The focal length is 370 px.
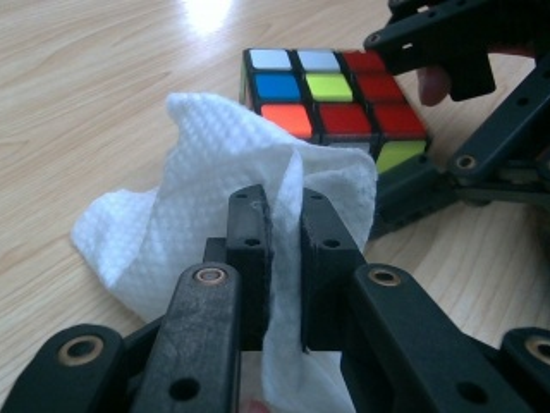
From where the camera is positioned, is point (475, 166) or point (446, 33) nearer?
point (475, 166)

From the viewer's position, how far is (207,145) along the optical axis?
0.329 ft

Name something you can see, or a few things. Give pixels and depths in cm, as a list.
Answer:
- white wipe [203, 181]: 10.2 cm

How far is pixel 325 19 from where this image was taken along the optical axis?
295mm

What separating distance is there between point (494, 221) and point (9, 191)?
22.1 centimetres

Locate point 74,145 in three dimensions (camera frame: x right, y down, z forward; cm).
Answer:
(-9.9, -3.0, 17.5)

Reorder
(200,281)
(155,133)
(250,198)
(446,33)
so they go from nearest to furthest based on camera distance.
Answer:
(200,281) < (250,198) < (446,33) < (155,133)

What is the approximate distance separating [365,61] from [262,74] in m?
0.042

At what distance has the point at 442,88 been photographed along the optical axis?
6.69 inches

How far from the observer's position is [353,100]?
13.0 centimetres

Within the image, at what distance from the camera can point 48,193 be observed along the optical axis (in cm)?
15.5

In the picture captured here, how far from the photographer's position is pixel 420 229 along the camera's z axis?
0.174 metres

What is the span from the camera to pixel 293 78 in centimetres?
13.3

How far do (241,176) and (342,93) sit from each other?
0.182 ft

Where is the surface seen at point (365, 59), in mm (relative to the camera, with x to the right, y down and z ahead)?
(35, -57, 148)

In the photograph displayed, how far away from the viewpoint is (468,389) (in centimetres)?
4.8

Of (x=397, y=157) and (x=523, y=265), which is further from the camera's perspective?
(x=523, y=265)

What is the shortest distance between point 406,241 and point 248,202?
0.102 m
